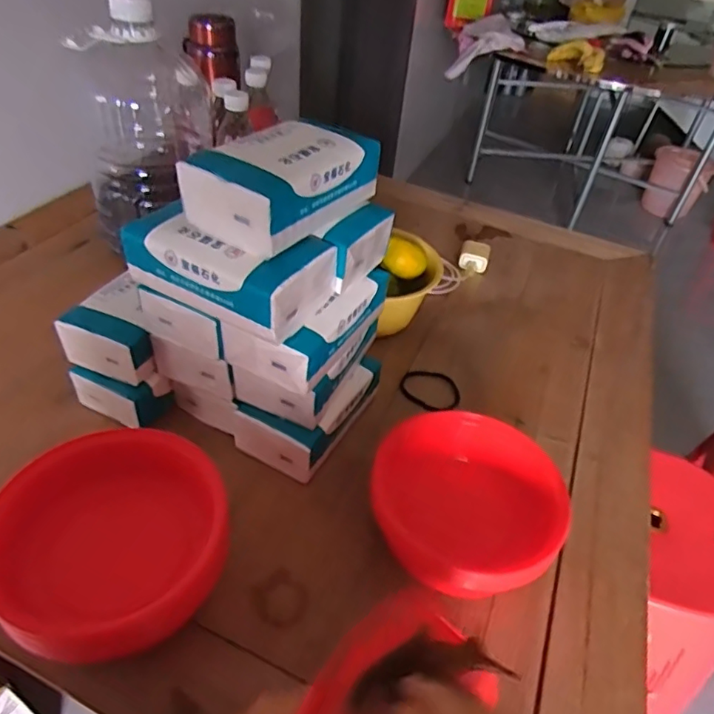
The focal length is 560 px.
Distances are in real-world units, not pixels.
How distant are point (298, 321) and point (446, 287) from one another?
45.3cm

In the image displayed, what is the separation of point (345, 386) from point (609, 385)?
365mm

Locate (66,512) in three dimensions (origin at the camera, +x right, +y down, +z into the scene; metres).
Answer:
(-0.234, 0.126, 0.448)

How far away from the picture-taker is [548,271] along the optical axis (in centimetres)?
90.8

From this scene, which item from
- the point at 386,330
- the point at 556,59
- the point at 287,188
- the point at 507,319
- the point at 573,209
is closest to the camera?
the point at 287,188

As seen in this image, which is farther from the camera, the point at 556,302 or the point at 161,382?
the point at 556,302

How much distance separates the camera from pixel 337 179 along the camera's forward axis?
0.456m

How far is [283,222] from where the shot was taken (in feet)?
1.356

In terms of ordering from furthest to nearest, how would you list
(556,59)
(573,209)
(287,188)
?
1. (573,209)
2. (556,59)
3. (287,188)

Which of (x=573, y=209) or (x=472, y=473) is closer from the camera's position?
(x=472, y=473)

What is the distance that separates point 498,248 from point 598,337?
257 millimetres

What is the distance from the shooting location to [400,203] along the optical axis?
1.041 meters

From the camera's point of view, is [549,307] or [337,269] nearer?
[337,269]

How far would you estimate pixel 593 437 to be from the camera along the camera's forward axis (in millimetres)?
645

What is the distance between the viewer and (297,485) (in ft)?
1.823

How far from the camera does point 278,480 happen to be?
561 millimetres

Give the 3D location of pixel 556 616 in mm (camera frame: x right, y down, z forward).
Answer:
(172, 224, 480)

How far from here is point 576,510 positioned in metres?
0.564

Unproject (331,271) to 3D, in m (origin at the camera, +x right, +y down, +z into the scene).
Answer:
(-0.022, -0.072, 0.473)

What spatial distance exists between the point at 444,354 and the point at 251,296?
37.2cm

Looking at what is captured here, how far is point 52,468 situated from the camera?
44.0 cm

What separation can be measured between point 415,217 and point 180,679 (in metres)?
0.810

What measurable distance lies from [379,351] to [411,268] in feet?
0.402
